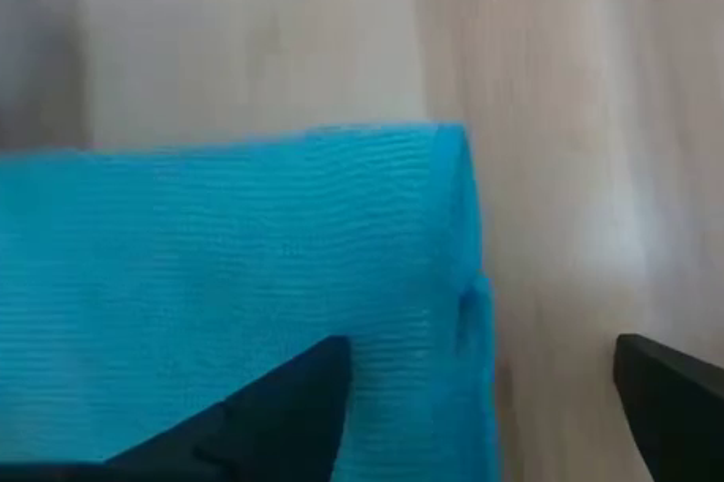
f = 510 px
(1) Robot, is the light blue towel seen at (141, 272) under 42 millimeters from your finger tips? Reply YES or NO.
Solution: NO
